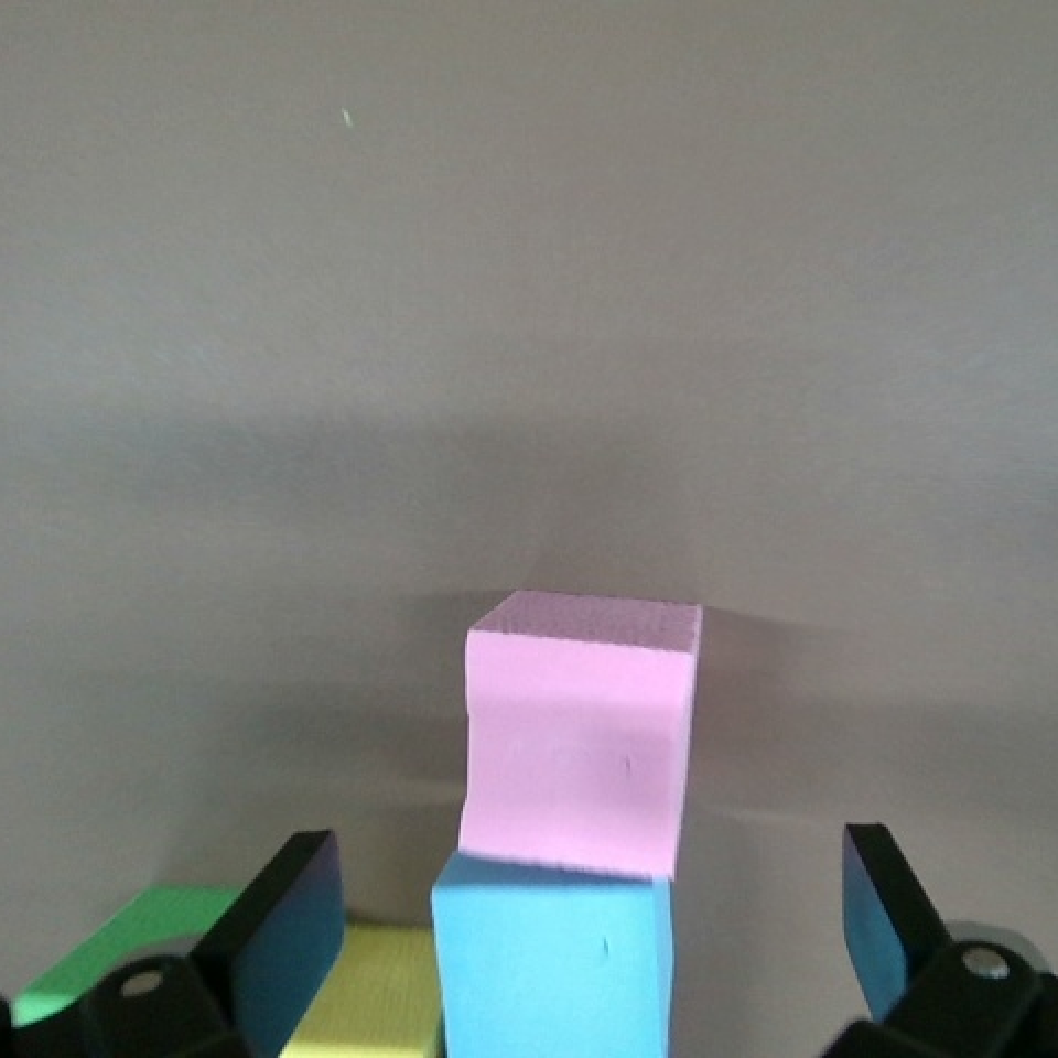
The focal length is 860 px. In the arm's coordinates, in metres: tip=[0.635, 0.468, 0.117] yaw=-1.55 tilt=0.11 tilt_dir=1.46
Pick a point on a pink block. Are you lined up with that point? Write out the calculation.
Pink block: at (583, 682)
Where the gripper would land: (628, 747)
Offset right in the image ≈ -0.011 m
Offset up in the image ≈ 0.017 m
Image right, in the arm's axes = (cos(yaw), sin(yaw)) = (cos(-1.55), sin(-1.55)) = (0.021, -1.000)
Image up, in the arm's axes = (-sin(yaw), cos(yaw)) = (1.000, 0.021)
Move = offset right × image right + offset up × image up = -0.011 × (0.021, -1.000) + 0.017 × (1.000, 0.021) = (0.017, 0.011) m
Goal = tip + move = (0.635, 0.468) + (0.017, 0.011) = (0.652, 0.479) m
Distance to move = √(0.017² + 0.011²) = 0.02025 m
Lined up (within 0.02 m)? 0.02025 ≥ 0.02, so no
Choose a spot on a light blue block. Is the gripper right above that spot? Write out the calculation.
Light blue block: at (552, 957)
Where the gripper would land: (628, 747)
Offset right in the image ≈ -0.021 m
Offset up in the image ≈ -0.061 m
Image right, in the arm's axes = (cos(yaw), sin(yaw)) = (cos(-1.55), sin(-1.55)) = (0.021, -1.000)
Image up, in the arm's axes = (-sin(yaw), cos(yaw)) = (1.000, 0.021)
Move = offset right × image right + offset up × image up = -0.021 × (0.021, -1.000) + (-0.061) × (1.000, 0.021) = (-0.061, 0.020) m
Goal = tip + move = (0.635, 0.468) + (-0.061, 0.020) = (0.574, 0.488) m
Distance to move = √((-0.061)² + 0.020²) = 0.064 m
Lined up (within 0.02 m)? 0.064 ≥ 0.02, so no
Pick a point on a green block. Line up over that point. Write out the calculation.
Green block: at (166, 913)
Where the gripper would land: (628, 747)
Offset right in the image ≈ -0.166 m
Offset up in the image ≈ -0.082 m
Image right, in the arm's axes = (cos(yaw), sin(yaw)) = (cos(-1.55), sin(-1.55)) = (0.021, -1.000)
Image up, in the arm's axes = (-sin(yaw), cos(yaw)) = (1.000, 0.021)
Move = offset right × image right + offset up × image up = -0.166 × (0.021, -1.000) + (-0.082) × (1.000, 0.021) = (-0.085, 0.164) m
Goal = tip + move = (0.635, 0.468) + (-0.085, 0.164) = (0.550, 0.632) m
Distance to move = √((-0.085)² + 0.164²) = 0.185 m
Already lined up (within 0.02 m)? 0.185 ≥ 0.02, so no
